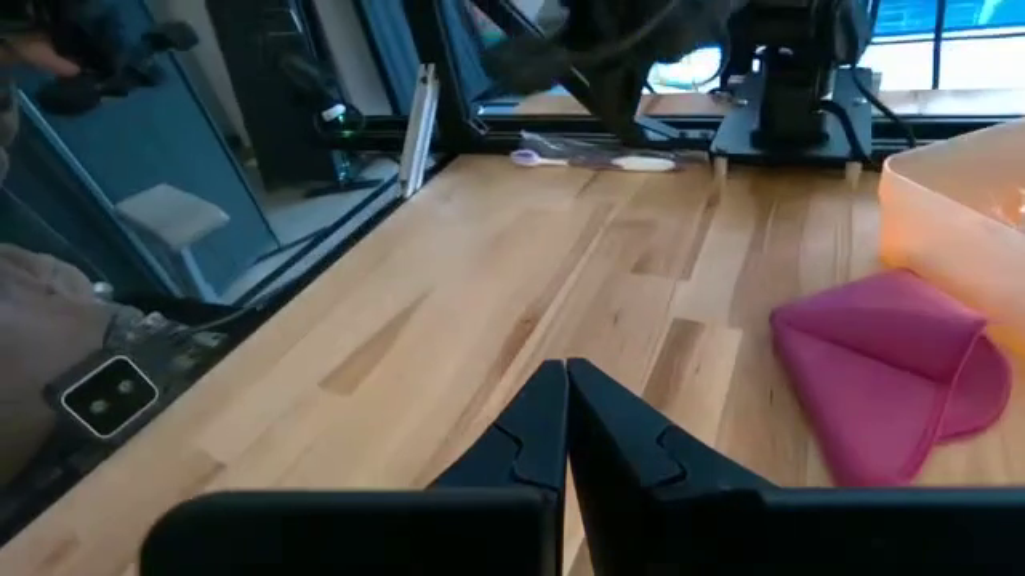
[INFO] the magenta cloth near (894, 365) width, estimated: 9 centimeters.
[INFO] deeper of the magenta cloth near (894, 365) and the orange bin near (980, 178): The orange bin.
